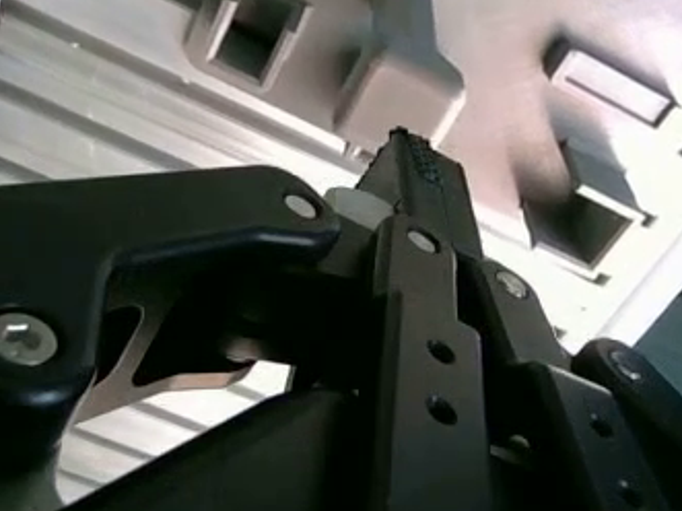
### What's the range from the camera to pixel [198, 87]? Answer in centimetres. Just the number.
37.2

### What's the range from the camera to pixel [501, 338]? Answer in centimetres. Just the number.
11.4

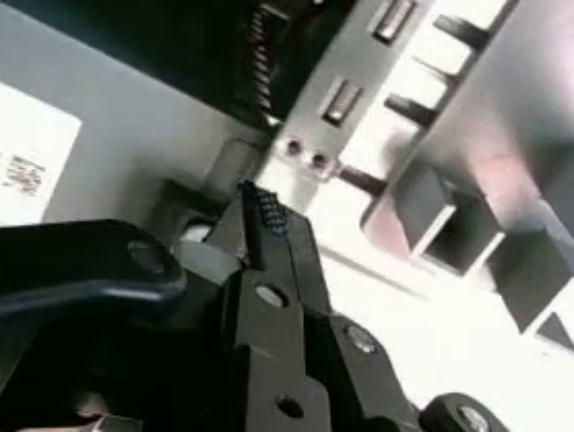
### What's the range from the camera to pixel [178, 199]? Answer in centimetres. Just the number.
21.3

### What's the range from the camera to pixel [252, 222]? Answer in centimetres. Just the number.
15.4

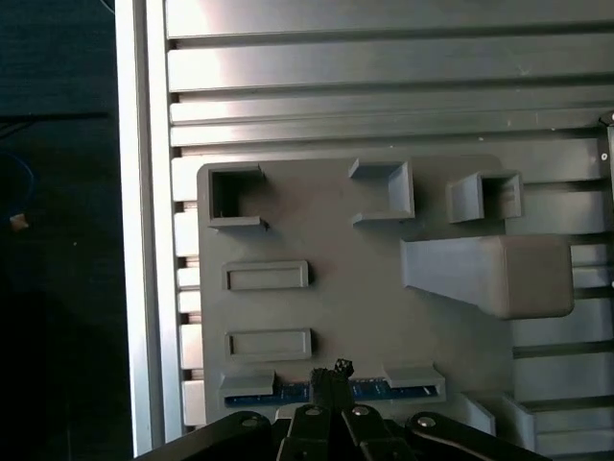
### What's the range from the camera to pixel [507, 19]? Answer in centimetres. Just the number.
28.0

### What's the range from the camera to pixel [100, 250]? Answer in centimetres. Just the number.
107.7

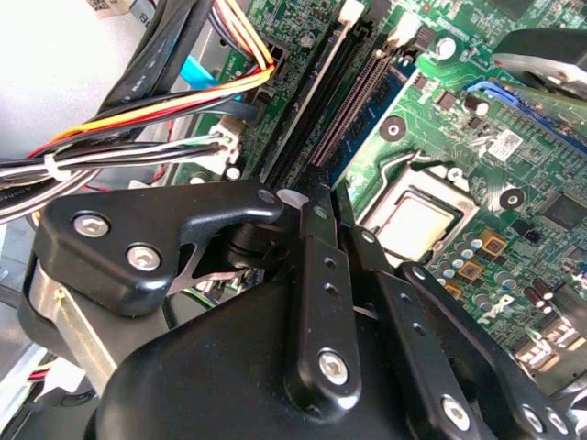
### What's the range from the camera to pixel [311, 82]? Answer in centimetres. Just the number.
14.4

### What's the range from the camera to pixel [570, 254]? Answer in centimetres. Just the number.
20.2

